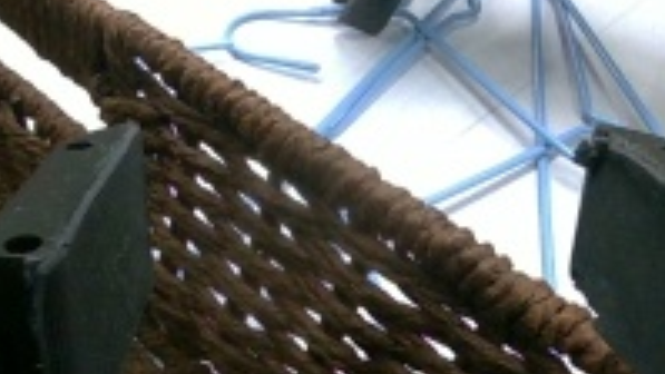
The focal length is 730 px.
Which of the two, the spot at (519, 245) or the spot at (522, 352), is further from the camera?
the spot at (519, 245)
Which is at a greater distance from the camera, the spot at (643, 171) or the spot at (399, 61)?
The spot at (399, 61) is more distant.
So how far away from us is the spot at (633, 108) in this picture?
Around 37.7 cm.
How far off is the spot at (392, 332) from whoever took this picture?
The depth is 14.9 cm.
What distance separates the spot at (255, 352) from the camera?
Maybe 18.7 cm.
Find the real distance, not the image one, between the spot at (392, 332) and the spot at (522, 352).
Somewhere around 3.0 cm.
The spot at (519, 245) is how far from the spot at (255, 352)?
Roughly 14.6 cm in a straight line.
